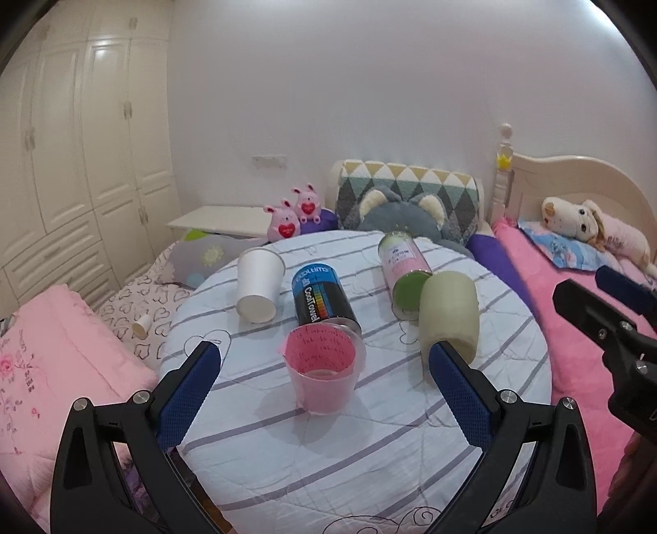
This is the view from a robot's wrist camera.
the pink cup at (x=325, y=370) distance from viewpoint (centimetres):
25.2
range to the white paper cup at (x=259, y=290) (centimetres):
30.1
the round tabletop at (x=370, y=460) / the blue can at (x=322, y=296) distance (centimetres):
17.4
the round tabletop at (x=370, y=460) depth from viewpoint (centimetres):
16.4
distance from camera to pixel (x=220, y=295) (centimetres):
37.0
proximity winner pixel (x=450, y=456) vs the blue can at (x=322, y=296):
pixel (x=450, y=456)
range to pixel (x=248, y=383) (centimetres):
23.6
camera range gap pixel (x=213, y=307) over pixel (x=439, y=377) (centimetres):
25.1
